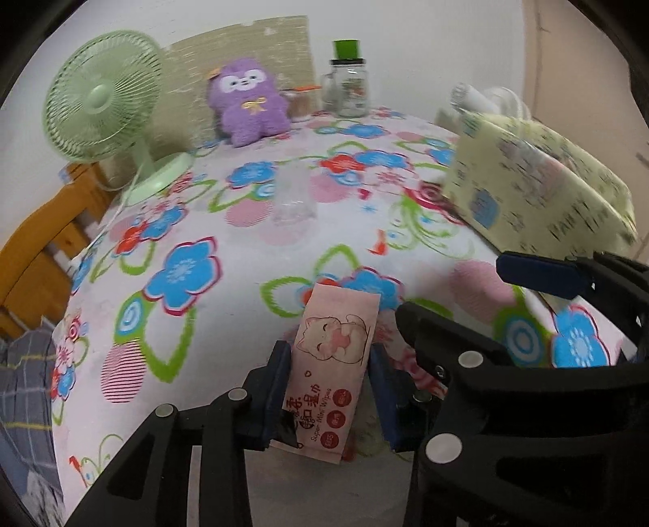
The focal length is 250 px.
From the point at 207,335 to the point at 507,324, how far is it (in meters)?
0.210

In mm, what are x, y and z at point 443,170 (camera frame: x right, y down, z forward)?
(150, -145, 272)

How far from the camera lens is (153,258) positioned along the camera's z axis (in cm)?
22.1

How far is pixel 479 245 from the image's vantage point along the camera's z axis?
18.6 centimetres

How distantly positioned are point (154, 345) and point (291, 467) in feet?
0.444

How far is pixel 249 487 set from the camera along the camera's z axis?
0.096 metres

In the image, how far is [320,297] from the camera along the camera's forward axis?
0.139 meters

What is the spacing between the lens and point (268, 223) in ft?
0.752

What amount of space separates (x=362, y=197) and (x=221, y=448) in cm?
23.9

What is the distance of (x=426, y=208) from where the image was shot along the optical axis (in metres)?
0.223

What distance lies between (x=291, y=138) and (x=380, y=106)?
1.068 feet

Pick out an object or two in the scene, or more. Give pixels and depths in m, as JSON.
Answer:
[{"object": "floral tablecloth", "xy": [183, 227], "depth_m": 0.249}, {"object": "pink wipes pack", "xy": [331, 365], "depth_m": 0.116}]

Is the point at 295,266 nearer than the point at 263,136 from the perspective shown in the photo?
Yes

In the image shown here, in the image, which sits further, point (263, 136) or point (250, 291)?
point (263, 136)

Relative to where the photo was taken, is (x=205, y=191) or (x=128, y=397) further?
(x=205, y=191)

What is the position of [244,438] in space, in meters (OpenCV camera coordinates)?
(-0.025, 0.048, 0.063)

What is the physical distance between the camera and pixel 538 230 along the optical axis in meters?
0.127

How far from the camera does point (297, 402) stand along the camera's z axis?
0.108m
